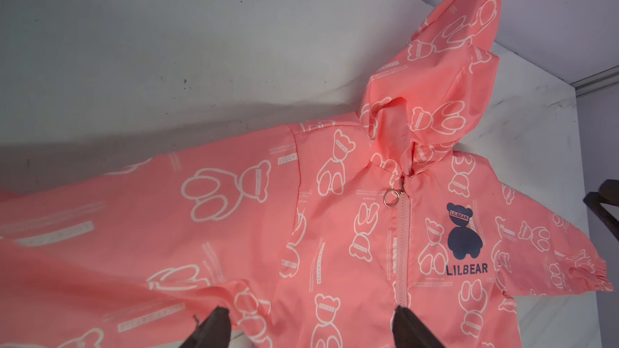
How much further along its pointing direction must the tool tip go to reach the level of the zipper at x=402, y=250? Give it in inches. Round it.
7 in.

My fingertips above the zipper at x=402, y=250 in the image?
No.

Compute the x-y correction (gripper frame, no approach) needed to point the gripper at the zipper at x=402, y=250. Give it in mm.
Right: 108 mm, down: 110 mm.

